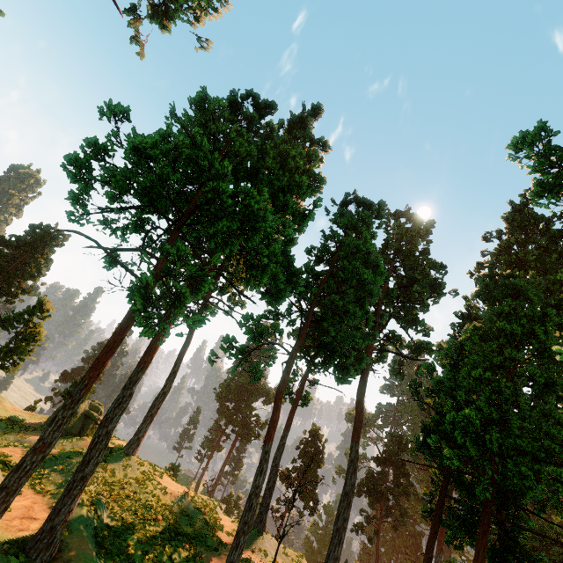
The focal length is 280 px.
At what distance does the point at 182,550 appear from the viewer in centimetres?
1602

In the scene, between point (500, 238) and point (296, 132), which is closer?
point (296, 132)

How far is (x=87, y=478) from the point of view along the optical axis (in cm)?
1223

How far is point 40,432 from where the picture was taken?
2661 cm

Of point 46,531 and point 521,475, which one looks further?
point 521,475

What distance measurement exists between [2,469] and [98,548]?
6469 millimetres

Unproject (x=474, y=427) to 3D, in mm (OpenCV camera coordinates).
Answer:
(9475, 7144, 13812)

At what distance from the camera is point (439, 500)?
1952 cm

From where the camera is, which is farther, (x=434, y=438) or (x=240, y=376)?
(x=240, y=376)

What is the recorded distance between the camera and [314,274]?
2614 centimetres

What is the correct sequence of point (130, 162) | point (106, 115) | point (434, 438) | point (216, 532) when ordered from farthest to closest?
point (216, 532), point (434, 438), point (130, 162), point (106, 115)

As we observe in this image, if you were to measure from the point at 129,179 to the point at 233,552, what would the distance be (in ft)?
64.9

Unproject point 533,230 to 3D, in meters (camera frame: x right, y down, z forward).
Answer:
(27.64, -5.64, 30.88)

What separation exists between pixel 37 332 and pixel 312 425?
4581 centimetres

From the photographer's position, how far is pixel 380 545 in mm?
61875

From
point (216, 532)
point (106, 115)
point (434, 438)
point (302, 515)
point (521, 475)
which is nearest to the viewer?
point (106, 115)

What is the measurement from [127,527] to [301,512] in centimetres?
4029

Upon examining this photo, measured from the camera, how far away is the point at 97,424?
94.8 feet

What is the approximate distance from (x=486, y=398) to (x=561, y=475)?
4.08m

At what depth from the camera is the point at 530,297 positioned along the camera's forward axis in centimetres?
1606

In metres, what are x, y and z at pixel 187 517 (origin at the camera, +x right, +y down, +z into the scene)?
(-6.46, 16.28, 19.41)

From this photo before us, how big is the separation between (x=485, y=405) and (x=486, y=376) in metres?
2.47

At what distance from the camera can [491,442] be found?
1359 centimetres
